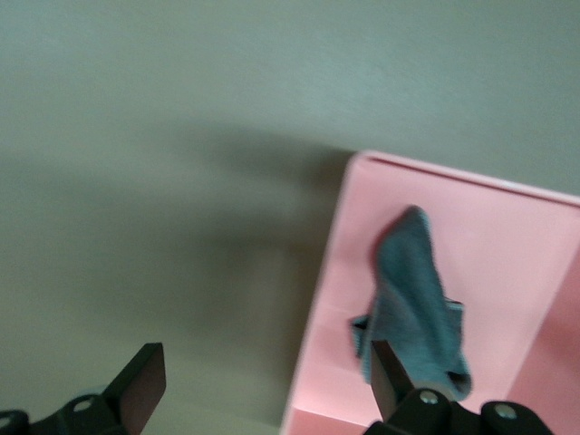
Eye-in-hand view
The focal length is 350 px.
What's the distance from my viewpoint to the point at (396, 99) in mm? Roughly is fine. Reply in plain English. The point at (396, 99) is at a depth of 310 mm.
Depth estimate for the point at (255, 393), please. (Unit: mm) Roughly is fine. Reply in plain English. The range from the camera to the point at (255, 393) is 410 mm.
The point at (312, 213) and the point at (33, 359): which of them is farther from the lens? Reply in plain English. Of the point at (312, 213) and the point at (33, 359), the one sitting further away is the point at (33, 359).
Work out which of the point at (554, 120) and the point at (97, 221) is closer to the camera. Reply in plain English. Of the two, the point at (554, 120) and the point at (97, 221), the one nearest the camera is the point at (554, 120).
What's the camera depth reading for the point at (147, 160) in mm? Roughly is fine. Reply in plain English. Measured from the camera, the point at (147, 160) is 349 mm away.
How much is the distance from the point at (396, 99) to the point at (554, 120) in mm? Roughly is fine. Reply in plain English. In the real scene, the point at (396, 99) and the point at (554, 120) are separated by 137 mm, point to point.
Could you work out the distance between the point at (255, 393) and the point at (312, 213) in mm? Roughly is fine. Reply in plain English. Measured in 3D, the distance from the point at (255, 393) to the point at (312, 213) is 229 mm.
